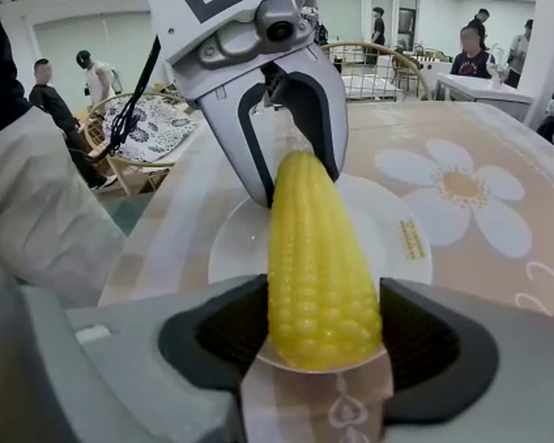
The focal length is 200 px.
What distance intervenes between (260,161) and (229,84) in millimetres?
58

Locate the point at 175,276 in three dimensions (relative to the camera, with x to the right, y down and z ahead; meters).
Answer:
(-0.081, 0.045, 0.157)

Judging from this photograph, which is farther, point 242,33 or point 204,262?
point 204,262

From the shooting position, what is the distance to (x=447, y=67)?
216.4cm

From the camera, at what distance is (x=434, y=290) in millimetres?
59

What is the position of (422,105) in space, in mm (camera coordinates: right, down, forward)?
(270, -215, 260)

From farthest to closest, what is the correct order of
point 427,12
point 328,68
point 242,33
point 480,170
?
point 427,12 > point 480,170 > point 328,68 > point 242,33

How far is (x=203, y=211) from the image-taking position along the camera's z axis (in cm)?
20.0

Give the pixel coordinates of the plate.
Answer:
(237, 243)

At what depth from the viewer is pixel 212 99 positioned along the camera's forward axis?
117 millimetres

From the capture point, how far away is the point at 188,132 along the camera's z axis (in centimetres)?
81.3

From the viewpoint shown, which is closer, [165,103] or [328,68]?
[328,68]

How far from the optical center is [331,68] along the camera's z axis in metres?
0.116

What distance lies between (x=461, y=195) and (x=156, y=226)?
1.000ft

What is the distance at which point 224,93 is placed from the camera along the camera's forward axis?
0.115 m

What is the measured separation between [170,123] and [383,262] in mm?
1015

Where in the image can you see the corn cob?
(315,259)

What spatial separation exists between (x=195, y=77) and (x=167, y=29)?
0.121 ft

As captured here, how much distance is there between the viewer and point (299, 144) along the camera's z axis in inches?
9.68
